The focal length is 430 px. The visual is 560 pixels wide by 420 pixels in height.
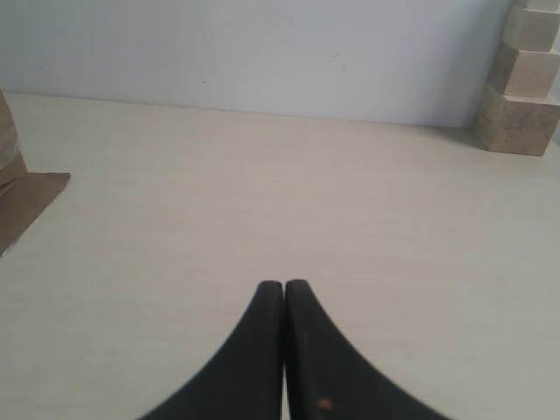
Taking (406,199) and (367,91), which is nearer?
(406,199)

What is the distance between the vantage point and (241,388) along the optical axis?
6.9cm

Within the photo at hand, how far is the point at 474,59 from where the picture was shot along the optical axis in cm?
63.2

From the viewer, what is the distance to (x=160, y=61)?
0.655 m

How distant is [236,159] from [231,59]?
0.182m

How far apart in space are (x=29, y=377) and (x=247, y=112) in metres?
0.486

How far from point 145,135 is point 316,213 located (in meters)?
0.278

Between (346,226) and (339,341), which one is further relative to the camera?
(346,226)

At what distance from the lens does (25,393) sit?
281 mm

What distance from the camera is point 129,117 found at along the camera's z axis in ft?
2.100

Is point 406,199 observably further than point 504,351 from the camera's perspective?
Yes

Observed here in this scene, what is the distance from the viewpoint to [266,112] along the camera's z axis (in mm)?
691

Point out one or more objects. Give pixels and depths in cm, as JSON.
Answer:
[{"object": "wooden blocks", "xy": [521, 87], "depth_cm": 59.5}]

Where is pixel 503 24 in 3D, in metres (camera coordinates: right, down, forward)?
(0.312, -0.232, 0.604)

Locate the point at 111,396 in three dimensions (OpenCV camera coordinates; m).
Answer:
(-0.108, 0.132, 0.281)

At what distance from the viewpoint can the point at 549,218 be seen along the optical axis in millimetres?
495

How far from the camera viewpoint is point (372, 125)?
0.682 metres

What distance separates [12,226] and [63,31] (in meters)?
0.357
